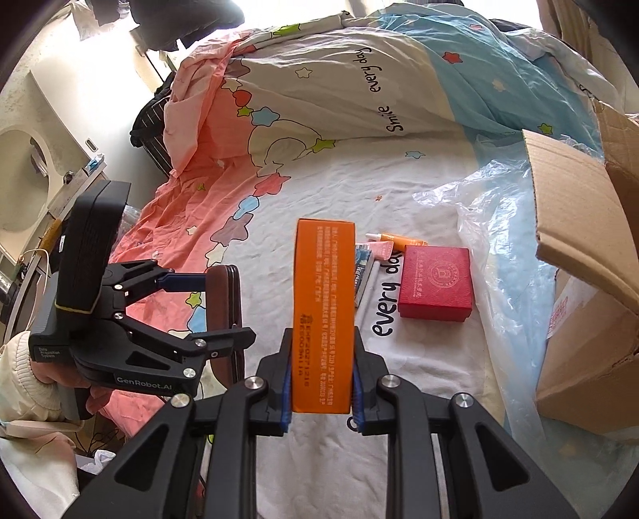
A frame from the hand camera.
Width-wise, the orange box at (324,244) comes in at 22mm.
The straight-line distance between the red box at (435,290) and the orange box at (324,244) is 152mm.
